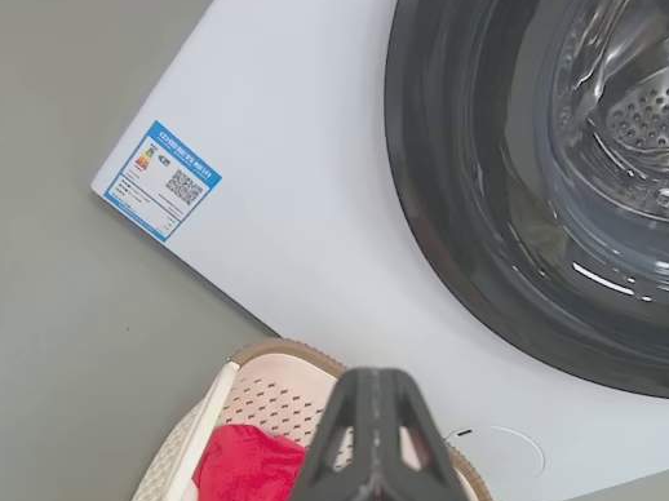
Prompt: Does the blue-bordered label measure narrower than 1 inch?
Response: No

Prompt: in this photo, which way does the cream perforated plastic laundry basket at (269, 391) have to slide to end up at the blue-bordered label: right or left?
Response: Left

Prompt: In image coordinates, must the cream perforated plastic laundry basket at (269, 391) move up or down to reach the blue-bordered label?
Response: Up

